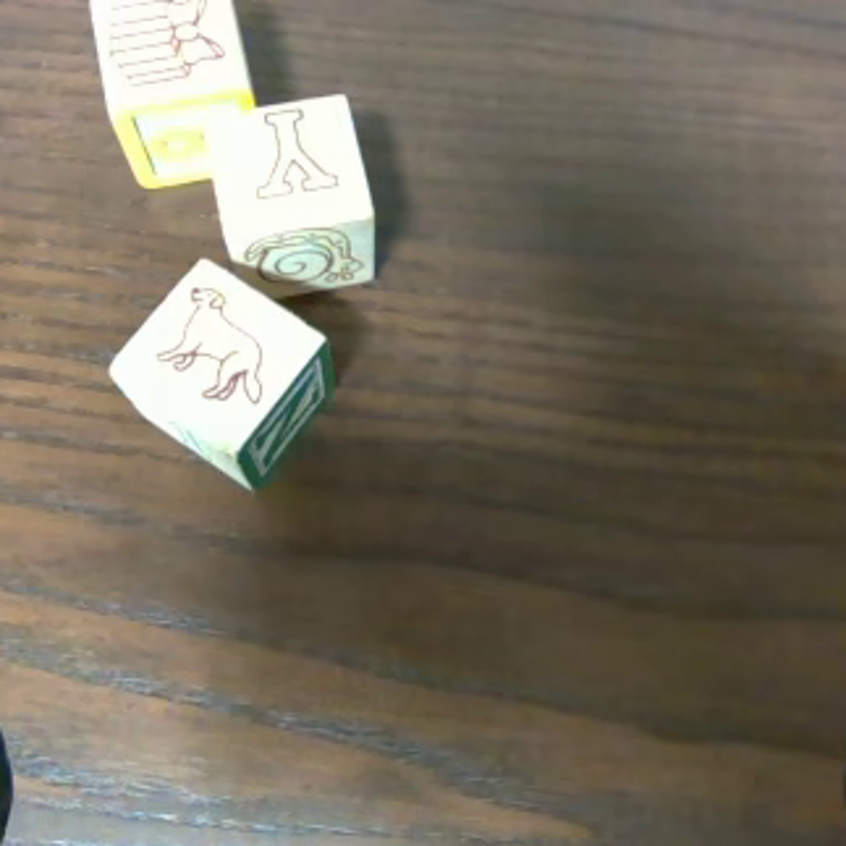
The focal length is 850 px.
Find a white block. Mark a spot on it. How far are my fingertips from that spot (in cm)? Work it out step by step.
Where the fingertips would meet: at (409, 780), depth ≈ 9.5 cm
White block: at (294, 195), depth ≈ 16.8 cm
Forward = object depth − fingertip depth = 16.8 − 9.5 = 7.3 cm
Right of the fingertips ≈ -2.3 cm
Down from the fingertips ≈ -8.9 cm
Total distance = √(forward² + right² + down²) = √(7.3² + (-2.3)² + (-8.9)²) = 11.7 cm
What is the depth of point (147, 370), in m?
0.158
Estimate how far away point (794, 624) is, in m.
0.182
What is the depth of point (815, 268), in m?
0.205
